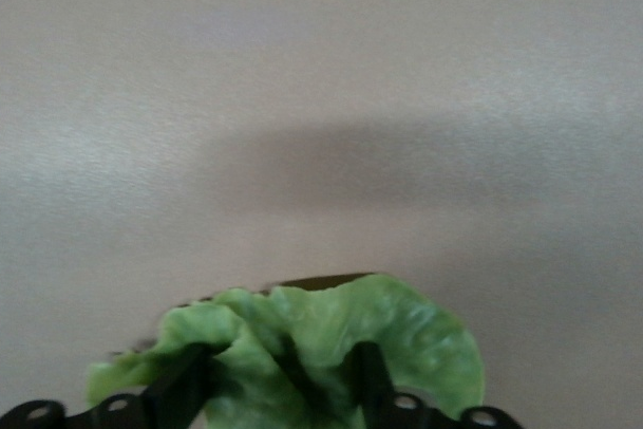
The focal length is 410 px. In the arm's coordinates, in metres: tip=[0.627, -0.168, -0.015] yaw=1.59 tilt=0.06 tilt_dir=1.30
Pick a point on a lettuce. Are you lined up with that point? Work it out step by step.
Lettuce: at (282, 410)
Where the gripper would land: (282, 373)
Offset right in the image ≈ 0.000 m
Offset up in the image ≈ 0.000 m
Image right, in the arm's axes = (cos(yaw), sin(yaw)) = (cos(1.59), sin(1.59)) = (-0.019, 1.000)
Image up, in the arm's axes = (-sin(yaw), cos(yaw)) = (-1.000, -0.019)
Move = offset right · image right + offset up · image up = 0.000 · (-0.019, 1.000) + 0.000 · (-1.000, -0.019) = (0.000, 0.000) m
Target = tip + move = (0.627, -0.168) + (0.000, 0.000) = (0.627, -0.168) m
Length of the move = √(0.000² + 0.000²) = 0.000 m
Lined up (within 0.02 m)? 0.000 < 0.02, so yes
